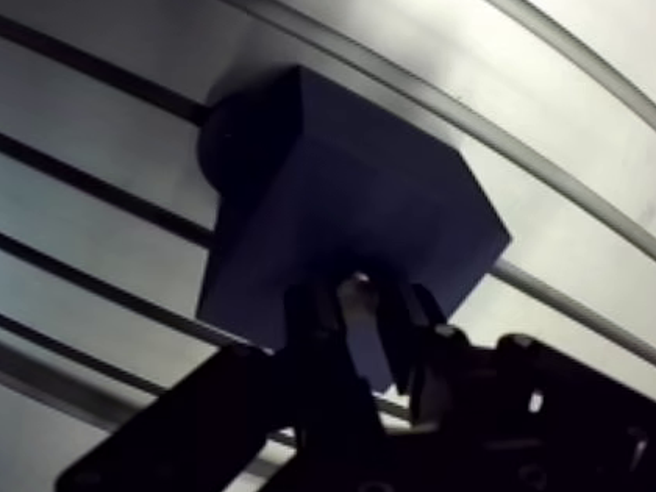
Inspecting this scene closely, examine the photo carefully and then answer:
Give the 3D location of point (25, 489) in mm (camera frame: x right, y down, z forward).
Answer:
(-195, 164, 336)

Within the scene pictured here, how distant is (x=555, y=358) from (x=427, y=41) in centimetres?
13.4

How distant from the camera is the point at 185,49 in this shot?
21.3 cm

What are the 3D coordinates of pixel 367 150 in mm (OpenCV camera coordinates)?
(12, -28, 175)

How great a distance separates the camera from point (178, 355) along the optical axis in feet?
0.956

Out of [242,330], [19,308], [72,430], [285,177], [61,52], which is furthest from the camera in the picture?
[72,430]

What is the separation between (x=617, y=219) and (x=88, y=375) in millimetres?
284

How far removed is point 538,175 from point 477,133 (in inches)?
1.41

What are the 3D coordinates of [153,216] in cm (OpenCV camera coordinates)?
(-7.6, -1.3, 25.4)

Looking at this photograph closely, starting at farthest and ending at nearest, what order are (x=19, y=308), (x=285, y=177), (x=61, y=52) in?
(x=19, y=308), (x=61, y=52), (x=285, y=177)

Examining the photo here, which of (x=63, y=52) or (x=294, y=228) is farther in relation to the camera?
(x=63, y=52)

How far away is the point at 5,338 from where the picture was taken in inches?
11.19

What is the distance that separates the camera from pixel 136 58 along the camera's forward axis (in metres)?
0.213

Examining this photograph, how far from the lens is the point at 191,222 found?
0.257 m

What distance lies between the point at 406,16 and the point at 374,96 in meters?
0.034

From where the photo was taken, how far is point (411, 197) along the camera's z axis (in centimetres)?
17.3

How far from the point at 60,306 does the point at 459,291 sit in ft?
0.633

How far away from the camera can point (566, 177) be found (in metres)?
0.255

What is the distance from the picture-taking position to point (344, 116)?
19.2 cm

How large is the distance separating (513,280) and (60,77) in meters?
0.222

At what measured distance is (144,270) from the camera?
26.4cm

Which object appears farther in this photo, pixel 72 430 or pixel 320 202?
pixel 72 430

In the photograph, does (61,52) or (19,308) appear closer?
(61,52)
